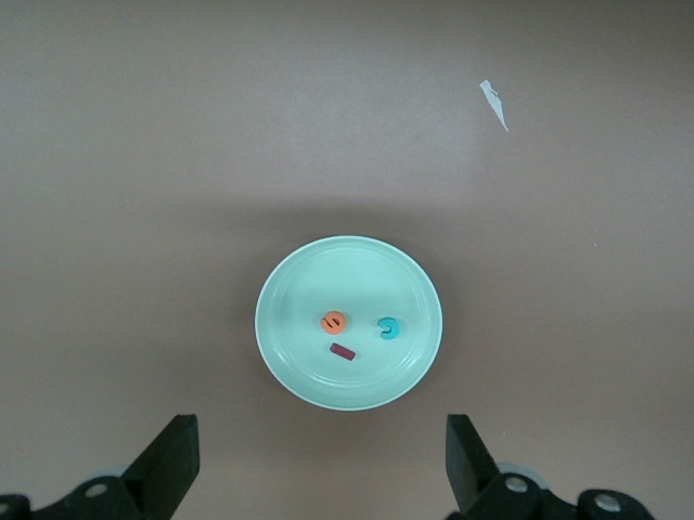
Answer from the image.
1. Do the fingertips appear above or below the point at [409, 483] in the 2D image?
above
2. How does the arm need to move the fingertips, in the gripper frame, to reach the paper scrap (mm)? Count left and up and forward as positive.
[-143, +216, +269]
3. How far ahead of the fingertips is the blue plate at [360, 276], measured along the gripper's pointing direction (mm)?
293
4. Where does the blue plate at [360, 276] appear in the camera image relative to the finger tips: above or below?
above
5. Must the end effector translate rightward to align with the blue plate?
yes
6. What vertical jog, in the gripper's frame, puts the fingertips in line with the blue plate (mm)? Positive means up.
+24
